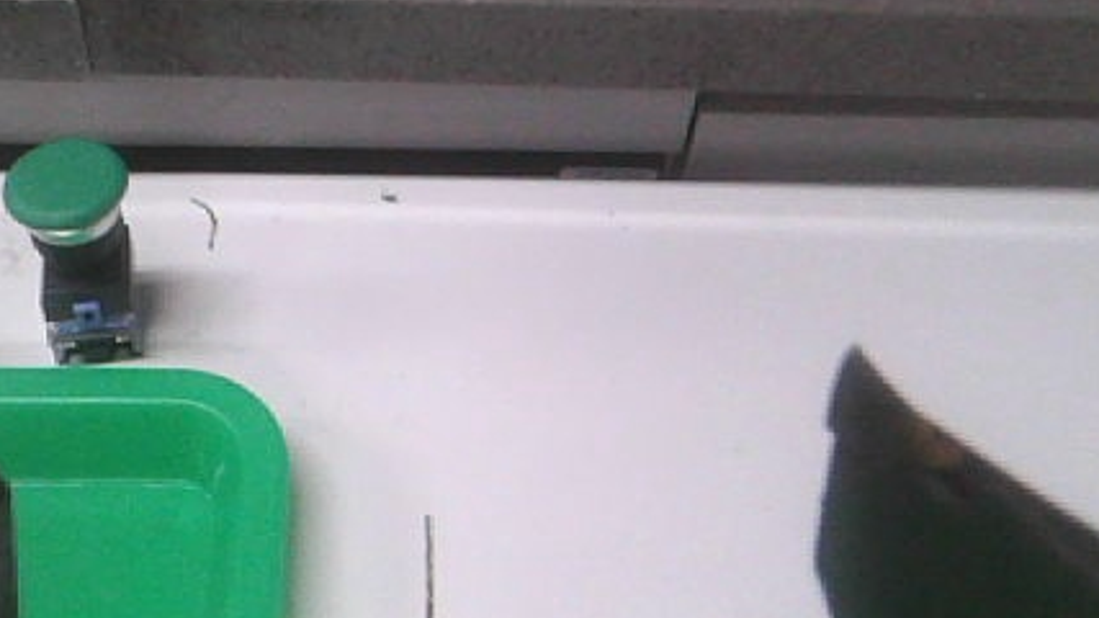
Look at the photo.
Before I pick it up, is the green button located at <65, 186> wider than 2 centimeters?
Yes.
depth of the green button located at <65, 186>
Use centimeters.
39.5
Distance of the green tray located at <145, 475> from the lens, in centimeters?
40.2
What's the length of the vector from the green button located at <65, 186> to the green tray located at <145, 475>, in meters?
0.095
